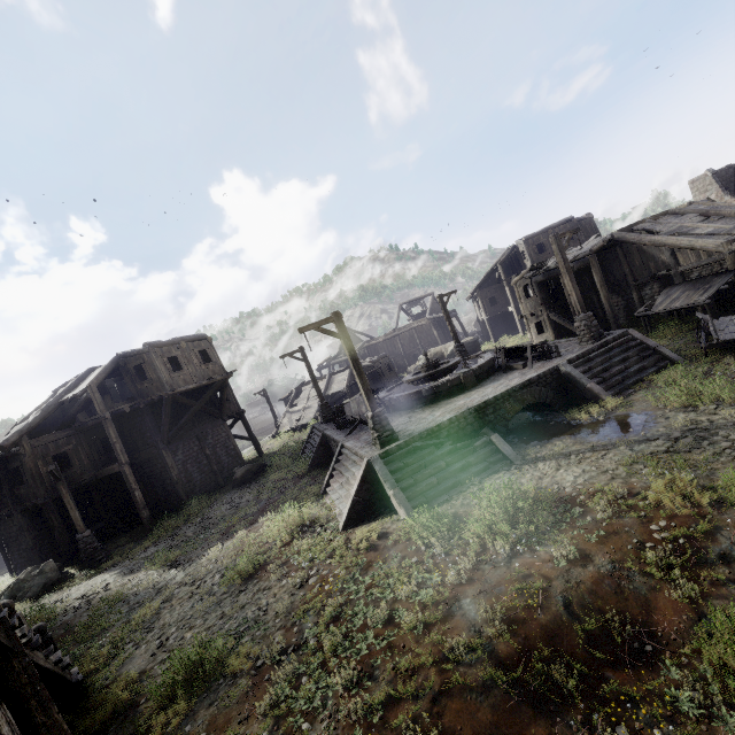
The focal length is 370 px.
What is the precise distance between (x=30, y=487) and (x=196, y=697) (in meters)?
17.7

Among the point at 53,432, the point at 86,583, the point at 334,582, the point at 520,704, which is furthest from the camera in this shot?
the point at 53,432

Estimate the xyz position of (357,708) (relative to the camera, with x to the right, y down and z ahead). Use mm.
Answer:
(-140, 4901, 5289)

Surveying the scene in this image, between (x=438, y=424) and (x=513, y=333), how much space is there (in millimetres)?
32814

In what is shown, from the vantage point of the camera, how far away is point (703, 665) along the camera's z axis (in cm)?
480

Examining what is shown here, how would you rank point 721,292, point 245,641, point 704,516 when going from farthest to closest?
point 721,292
point 245,641
point 704,516

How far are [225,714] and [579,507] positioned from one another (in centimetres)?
767

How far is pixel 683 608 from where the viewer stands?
548 centimetres

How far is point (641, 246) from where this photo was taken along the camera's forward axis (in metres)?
20.7

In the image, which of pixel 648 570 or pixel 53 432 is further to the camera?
pixel 53 432

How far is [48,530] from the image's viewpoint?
63.9 ft

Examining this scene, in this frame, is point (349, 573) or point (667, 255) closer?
point (349, 573)

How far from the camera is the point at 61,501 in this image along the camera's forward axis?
20375mm

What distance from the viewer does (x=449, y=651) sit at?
18.7ft

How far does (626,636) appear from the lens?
17.7 ft

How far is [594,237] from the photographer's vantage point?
75.2ft

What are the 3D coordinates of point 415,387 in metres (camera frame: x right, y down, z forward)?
(2.43, 1.02, 18.70)

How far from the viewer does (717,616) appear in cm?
505

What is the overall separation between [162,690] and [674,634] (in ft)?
28.2

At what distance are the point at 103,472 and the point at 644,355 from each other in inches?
1031

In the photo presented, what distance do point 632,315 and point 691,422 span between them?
16.0 meters

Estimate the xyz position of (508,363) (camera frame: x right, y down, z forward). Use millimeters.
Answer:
(6412, -183, 16750)

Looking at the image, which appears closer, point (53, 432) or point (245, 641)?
point (245, 641)
